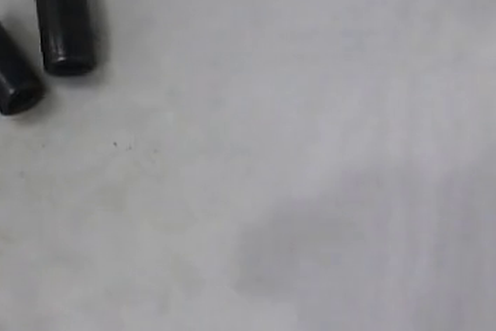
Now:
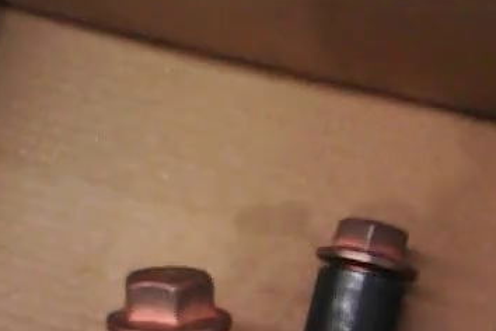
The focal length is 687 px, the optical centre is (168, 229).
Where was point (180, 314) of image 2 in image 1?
out of view
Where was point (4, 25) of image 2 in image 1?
out of view
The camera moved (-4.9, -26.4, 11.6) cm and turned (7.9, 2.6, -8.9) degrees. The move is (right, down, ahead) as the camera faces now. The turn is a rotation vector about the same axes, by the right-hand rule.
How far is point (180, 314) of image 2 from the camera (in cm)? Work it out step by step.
Match in image 1: out of view, so can't triangulate
Depth ≈ 10.3 cm
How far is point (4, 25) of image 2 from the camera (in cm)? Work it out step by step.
Match in image 1: out of view, so can't triangulate
Depth ≈ 17.3 cm
